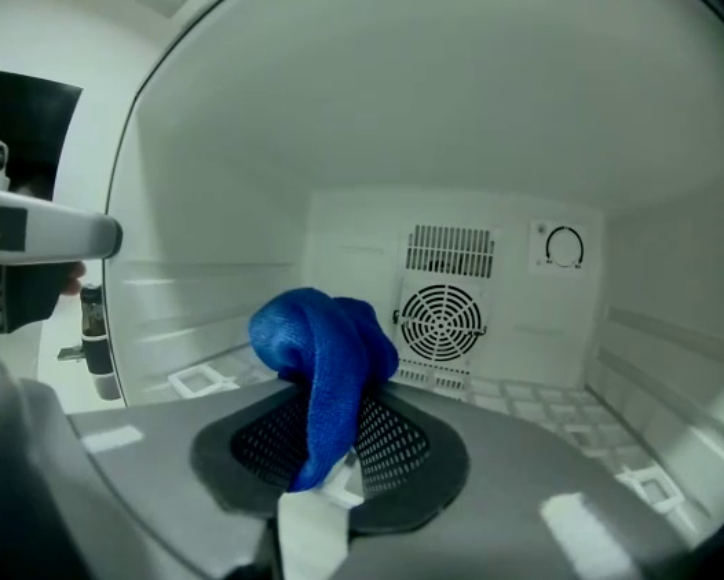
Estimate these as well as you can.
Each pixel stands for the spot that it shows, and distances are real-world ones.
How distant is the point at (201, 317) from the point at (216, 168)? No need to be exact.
12 centimetres or so.

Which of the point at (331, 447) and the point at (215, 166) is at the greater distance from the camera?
Farther: the point at (215, 166)

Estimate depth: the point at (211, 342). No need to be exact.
Approximately 15 centimetres.

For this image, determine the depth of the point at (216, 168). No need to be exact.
About 12 centimetres.

